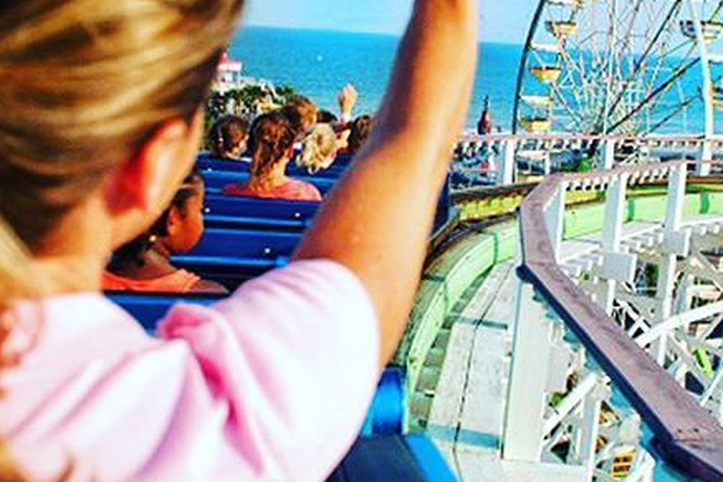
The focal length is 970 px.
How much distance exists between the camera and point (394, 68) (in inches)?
34.5

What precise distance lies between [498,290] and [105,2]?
14.7 ft

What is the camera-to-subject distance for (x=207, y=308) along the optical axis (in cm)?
75

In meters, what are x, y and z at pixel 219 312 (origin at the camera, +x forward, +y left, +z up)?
(0.72, 0.10, -0.05)

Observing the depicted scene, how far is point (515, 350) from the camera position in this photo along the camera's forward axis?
9.41 ft

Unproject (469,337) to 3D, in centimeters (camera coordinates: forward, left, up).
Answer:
(400, -44, -40)

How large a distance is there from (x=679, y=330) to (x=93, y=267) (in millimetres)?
9771

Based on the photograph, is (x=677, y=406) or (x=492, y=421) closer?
(x=677, y=406)

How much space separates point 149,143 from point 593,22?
22.5 metres

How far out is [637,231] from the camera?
8.42m

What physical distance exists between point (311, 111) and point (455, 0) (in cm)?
379

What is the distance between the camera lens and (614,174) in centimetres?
612

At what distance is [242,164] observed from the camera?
4.55 metres

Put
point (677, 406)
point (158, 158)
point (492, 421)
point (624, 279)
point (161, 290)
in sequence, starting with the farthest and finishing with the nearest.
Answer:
point (624, 279)
point (492, 421)
point (161, 290)
point (677, 406)
point (158, 158)

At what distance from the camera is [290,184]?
3.54 metres

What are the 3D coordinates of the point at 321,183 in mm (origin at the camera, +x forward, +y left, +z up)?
(4181, 169, 249)

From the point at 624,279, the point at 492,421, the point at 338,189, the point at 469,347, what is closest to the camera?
the point at 338,189

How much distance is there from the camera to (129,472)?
648 millimetres

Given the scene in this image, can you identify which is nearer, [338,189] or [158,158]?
[158,158]

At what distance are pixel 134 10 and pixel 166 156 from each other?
120mm

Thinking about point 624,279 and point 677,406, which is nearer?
point 677,406

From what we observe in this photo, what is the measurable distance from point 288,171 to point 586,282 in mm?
4421

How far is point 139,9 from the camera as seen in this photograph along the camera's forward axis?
627mm
